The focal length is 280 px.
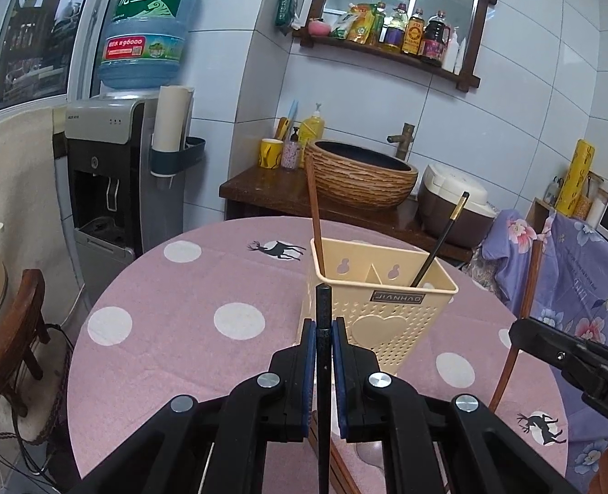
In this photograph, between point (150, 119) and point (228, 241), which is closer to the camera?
point (228, 241)

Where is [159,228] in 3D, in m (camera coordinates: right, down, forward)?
(-0.465, -0.061, 0.815)

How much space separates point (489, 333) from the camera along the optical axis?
16.57 inches

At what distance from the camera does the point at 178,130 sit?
23.83 inches

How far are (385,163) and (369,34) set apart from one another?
53.3 centimetres

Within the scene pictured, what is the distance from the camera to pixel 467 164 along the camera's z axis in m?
1.042

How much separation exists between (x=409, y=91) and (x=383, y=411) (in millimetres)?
1197

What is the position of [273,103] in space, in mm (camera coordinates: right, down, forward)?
(-131, -588, 1037)

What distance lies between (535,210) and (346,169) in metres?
1.033

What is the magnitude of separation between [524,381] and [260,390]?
485 millimetres

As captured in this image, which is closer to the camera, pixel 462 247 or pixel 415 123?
pixel 462 247

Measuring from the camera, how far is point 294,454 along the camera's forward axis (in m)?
0.218

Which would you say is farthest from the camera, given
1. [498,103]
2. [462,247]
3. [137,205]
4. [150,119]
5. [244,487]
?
[498,103]

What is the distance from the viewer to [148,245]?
770 mm

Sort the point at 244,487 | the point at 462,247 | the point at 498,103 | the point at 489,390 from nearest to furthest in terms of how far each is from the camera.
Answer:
1. the point at 244,487
2. the point at 489,390
3. the point at 462,247
4. the point at 498,103

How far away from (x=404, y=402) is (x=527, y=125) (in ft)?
4.607

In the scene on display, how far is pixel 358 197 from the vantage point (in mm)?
789

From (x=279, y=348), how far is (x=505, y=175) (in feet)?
4.127

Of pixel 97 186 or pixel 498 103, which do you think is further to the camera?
pixel 498 103

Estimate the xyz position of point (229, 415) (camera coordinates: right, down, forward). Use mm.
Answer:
(-20, 44, 63)

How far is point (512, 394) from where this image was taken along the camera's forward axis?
0.974 ft

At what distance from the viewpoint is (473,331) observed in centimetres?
42.2

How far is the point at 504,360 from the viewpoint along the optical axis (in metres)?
0.362
